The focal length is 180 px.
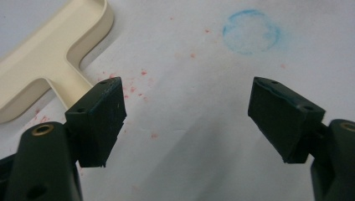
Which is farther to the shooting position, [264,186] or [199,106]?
[199,106]

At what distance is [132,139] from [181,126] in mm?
39

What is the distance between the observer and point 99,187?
0.426ft

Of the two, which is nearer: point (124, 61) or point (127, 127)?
point (127, 127)

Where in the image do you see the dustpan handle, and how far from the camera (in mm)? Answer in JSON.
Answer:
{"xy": [50, 66], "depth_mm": 193}

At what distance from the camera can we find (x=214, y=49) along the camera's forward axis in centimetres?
15.4

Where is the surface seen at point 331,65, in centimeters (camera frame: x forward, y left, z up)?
(12.7, -10.9, 2.5)

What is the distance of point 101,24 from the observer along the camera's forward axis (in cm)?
18.0

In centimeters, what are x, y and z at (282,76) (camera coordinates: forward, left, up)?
(13.2, -7.7, 1.8)

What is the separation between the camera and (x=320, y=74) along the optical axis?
126mm

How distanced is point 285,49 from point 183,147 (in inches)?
4.26

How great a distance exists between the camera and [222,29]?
0.528 feet

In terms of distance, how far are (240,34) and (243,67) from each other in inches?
1.33

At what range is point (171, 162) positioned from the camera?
0.126 m

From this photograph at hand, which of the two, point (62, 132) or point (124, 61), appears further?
point (124, 61)

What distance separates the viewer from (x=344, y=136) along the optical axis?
0.208 feet

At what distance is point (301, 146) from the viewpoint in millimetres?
74
